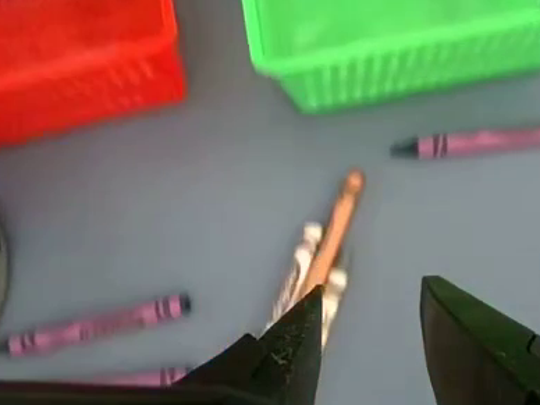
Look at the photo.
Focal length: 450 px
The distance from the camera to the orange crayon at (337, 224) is 19.5cm.
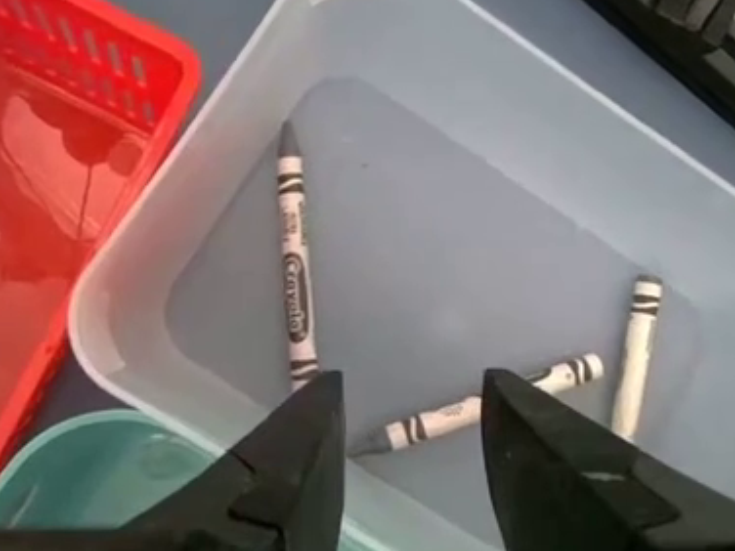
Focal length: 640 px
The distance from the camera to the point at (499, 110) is 19.1cm.
